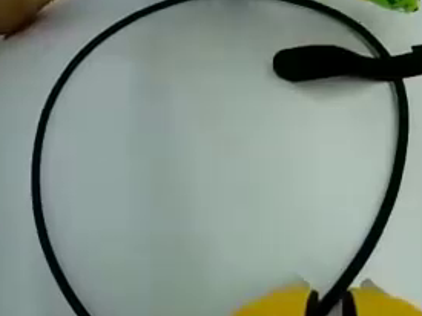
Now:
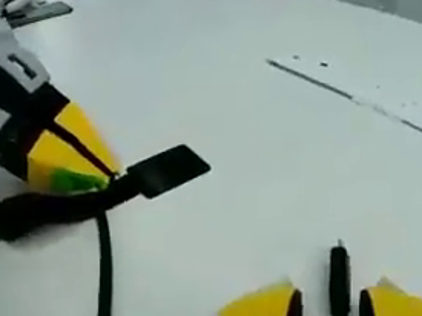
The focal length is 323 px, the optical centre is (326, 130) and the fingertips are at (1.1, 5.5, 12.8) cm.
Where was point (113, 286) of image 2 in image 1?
[406, 152]
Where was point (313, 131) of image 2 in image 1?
out of view
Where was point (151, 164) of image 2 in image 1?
out of view
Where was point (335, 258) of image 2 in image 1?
out of view
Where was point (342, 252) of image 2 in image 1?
out of view
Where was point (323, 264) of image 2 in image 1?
out of view
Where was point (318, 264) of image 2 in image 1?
out of view
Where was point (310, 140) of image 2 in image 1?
out of view
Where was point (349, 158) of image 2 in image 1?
out of view
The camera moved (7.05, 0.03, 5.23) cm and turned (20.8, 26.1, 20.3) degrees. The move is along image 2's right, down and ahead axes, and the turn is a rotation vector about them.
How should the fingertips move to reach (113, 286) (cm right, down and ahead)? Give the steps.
Same point in image 1: (406, 152)
Lens distortion: too large to triangulate
Depth by eye: about 10.4 cm
Right of the camera: about -9.1 cm
Down from the camera: about 6.6 cm
From the fingertips = (right, down, depth) - fingertips = (-9.1, 6.6, 10.4) - (1.1, 5.5, 12.8) = (-10.2, 1.1, -2.4) cm
If I closed now, would that point be between the fingertips? no
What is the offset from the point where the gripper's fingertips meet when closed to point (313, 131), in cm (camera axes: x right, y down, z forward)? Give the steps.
Same point in image 1: out of view, so can't triangulate
Depth by eye: about 24.2 cm
Right of the camera = (x - centre x) * depth / focal length = (313 - 326) * 24.2 / 323 = -1.0 cm
Down from the camera = (y - centre y) * depth / focal length = (131 - 130) * 24.2 / 323 = 0.1 cm
From the fingertips = (right, down, depth) - fingertips = (-1.0, 0.1, 24.2) - (1.1, 5.5, 12.8) = (-2.1, -5.4, 11.4) cm
If I closed now, would that point be between the fingertips? no
